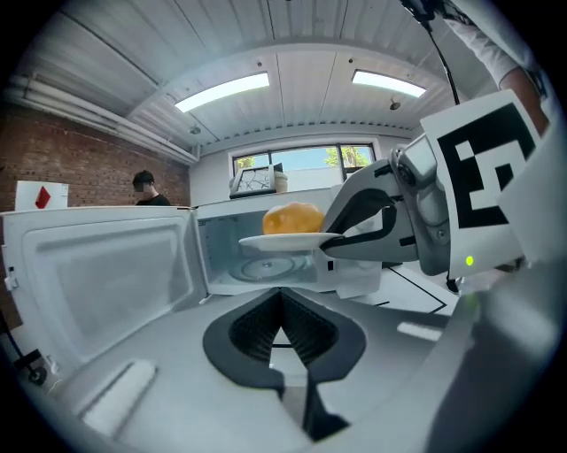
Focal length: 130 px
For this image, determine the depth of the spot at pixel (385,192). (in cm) 9.7 centimetres
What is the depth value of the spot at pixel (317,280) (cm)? 28.6 centimetres
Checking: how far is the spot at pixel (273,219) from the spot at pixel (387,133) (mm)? 3975 millimetres
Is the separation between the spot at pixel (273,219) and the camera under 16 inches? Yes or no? Yes
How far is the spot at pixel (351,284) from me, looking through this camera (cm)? 25.6 centimetres
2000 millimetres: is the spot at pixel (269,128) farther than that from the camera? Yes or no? Yes
